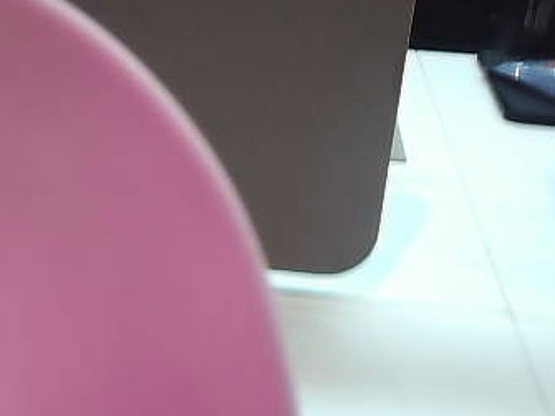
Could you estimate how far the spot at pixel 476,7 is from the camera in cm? 255.6
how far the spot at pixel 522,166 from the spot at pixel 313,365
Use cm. 41.4
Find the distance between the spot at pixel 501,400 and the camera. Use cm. 43.8
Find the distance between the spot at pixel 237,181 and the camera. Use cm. 47.6
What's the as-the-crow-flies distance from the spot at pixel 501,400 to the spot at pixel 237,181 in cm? 20.5
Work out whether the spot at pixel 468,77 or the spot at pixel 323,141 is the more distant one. spot at pixel 468,77
